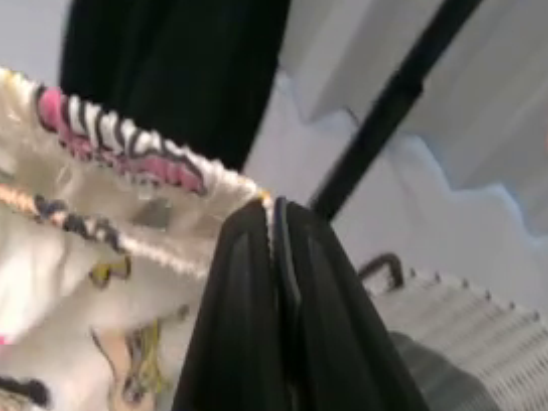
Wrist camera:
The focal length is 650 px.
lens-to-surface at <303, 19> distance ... 1.3 metres
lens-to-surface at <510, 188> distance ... 1.5 metres
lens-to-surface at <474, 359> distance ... 0.9 metres
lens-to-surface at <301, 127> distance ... 1.4 metres
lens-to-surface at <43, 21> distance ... 1.4 metres
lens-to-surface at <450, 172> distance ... 1.5 metres
